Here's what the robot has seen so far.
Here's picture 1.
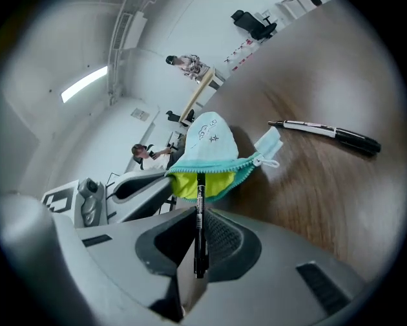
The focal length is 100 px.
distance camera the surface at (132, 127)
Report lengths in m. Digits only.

2.557

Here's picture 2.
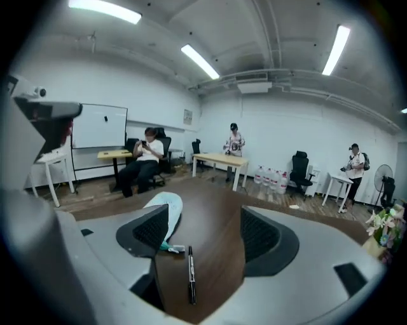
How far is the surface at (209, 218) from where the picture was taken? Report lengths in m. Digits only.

0.324

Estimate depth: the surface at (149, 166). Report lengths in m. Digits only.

1.326

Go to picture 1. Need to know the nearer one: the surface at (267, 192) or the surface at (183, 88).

surface at (267, 192)

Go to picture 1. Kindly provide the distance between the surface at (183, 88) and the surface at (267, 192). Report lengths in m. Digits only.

3.628

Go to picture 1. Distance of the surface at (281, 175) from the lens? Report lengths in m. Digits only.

0.106

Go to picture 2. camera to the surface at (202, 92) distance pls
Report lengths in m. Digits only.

3.548

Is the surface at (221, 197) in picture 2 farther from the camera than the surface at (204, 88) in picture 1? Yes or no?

no

